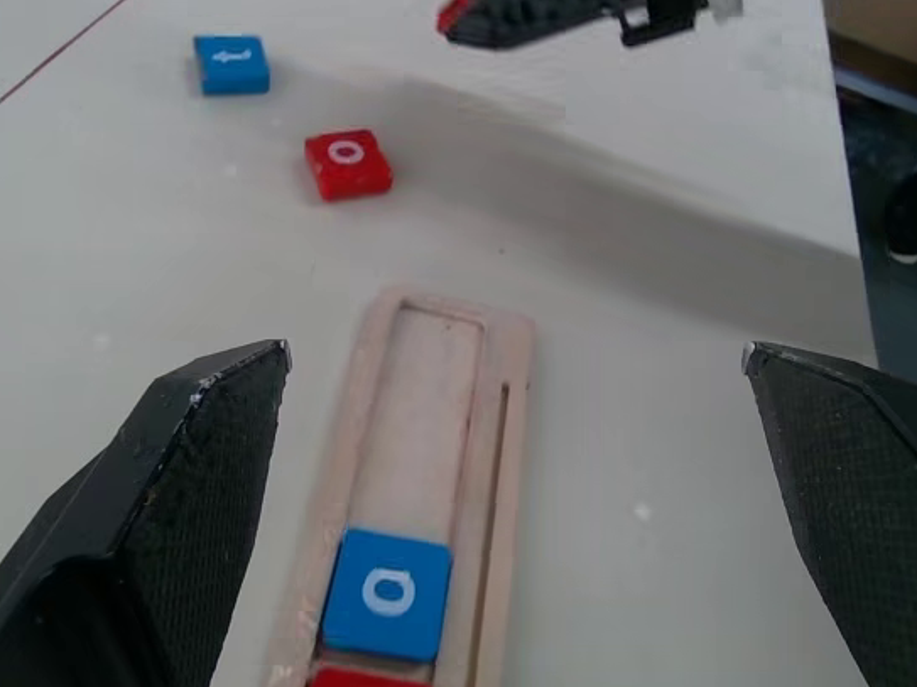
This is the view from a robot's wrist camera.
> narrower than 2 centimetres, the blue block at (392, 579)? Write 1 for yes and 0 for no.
0
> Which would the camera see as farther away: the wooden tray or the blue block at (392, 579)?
The wooden tray
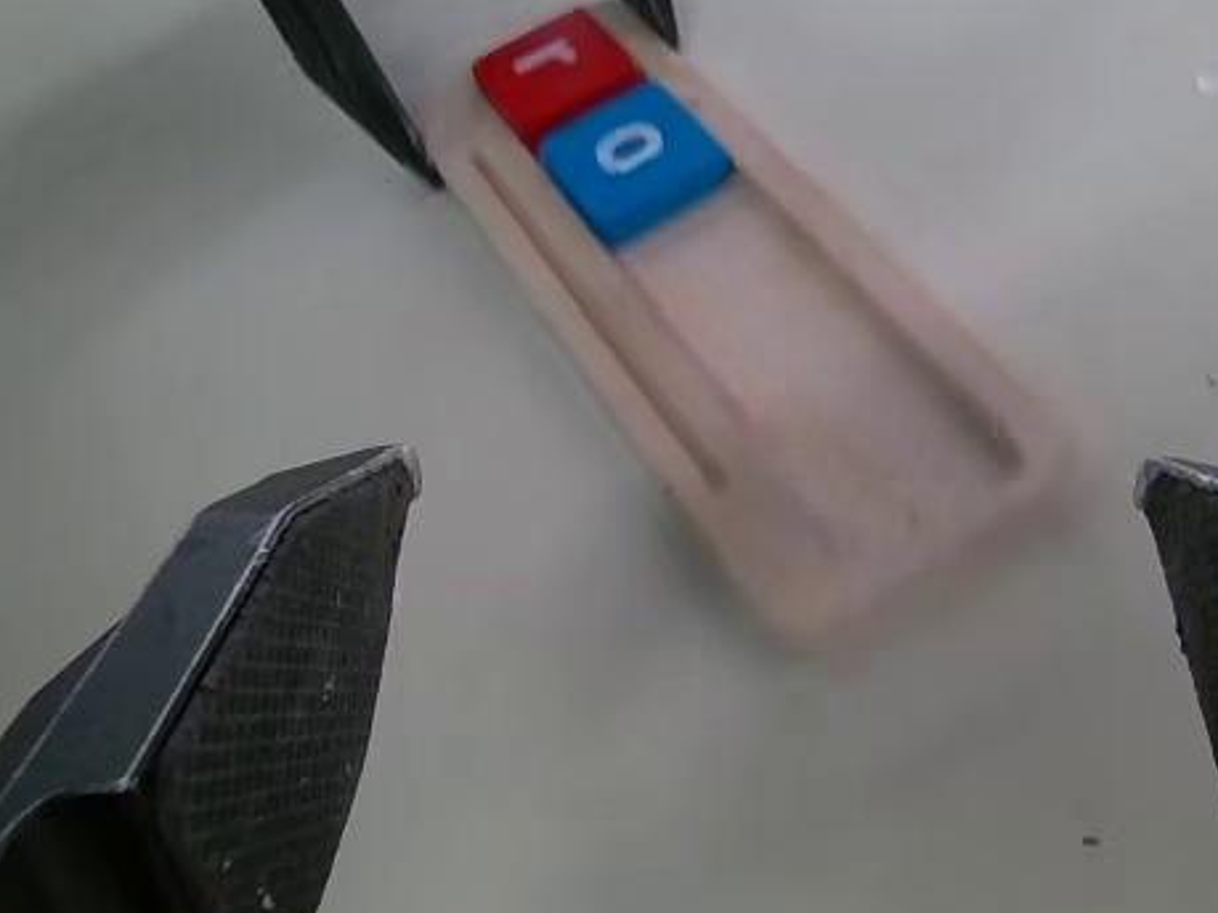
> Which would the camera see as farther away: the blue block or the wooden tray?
The blue block
